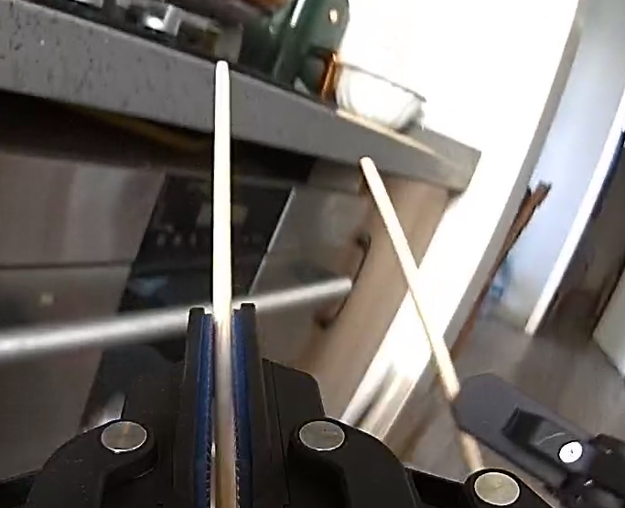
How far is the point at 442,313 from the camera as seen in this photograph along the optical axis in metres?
1.16

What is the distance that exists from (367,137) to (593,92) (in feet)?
10.86

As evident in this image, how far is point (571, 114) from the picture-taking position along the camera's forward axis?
3322mm

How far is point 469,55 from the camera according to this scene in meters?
1.09

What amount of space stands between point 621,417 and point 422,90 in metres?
2.50

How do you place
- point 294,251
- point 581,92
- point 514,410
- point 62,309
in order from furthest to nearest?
point 581,92
point 294,251
point 62,309
point 514,410

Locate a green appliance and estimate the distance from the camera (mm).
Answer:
(308, 24), 1079 mm

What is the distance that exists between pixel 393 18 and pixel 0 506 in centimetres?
124.3

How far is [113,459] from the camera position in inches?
2.97

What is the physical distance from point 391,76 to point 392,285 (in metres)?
0.45

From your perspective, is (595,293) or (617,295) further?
(595,293)

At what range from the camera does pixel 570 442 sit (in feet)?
0.47

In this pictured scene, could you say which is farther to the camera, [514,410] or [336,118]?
[336,118]

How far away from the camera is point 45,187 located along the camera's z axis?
31.3cm

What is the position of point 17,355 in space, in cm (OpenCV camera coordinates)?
(-17.0, 6.4, 29.6)

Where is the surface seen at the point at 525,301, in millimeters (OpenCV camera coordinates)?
(1424, 339, 3569)

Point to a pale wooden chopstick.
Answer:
(223, 189)

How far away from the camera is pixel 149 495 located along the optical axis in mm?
74

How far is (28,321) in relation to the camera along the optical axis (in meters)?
0.35
